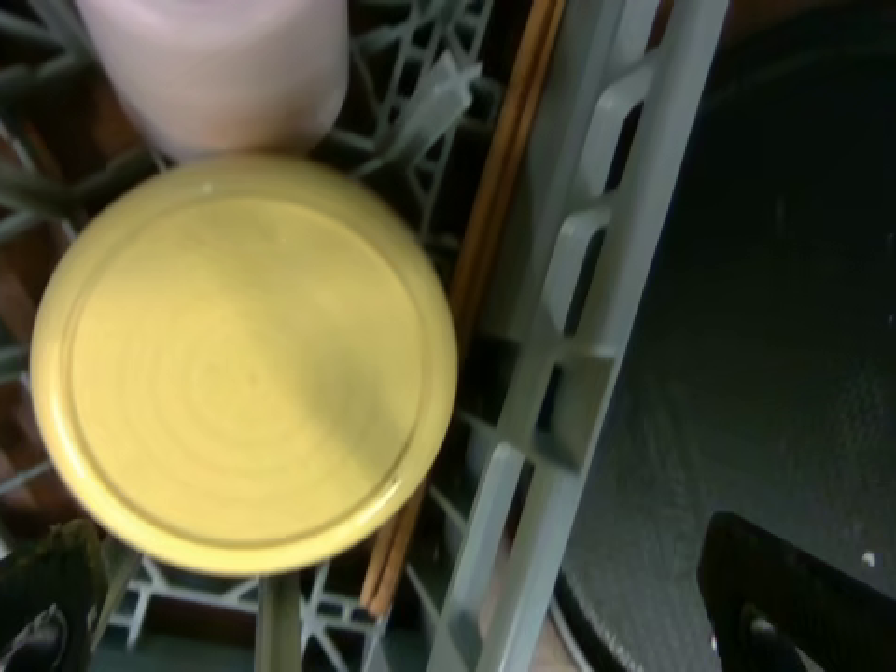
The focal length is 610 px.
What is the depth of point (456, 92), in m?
0.144
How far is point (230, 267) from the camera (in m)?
0.134
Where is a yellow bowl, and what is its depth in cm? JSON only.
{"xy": [245, 336], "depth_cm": 13.6}
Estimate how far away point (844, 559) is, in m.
0.290
